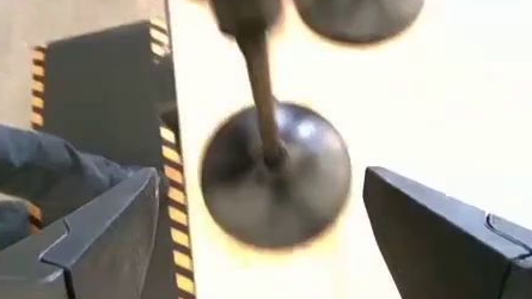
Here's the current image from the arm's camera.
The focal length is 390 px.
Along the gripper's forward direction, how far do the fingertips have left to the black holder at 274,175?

About 43 mm.

